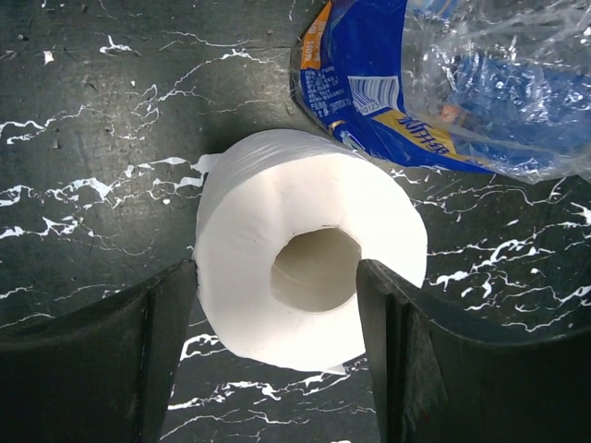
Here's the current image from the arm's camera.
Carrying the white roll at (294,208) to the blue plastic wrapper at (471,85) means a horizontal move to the right in the frame.
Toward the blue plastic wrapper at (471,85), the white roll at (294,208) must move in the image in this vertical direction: up.
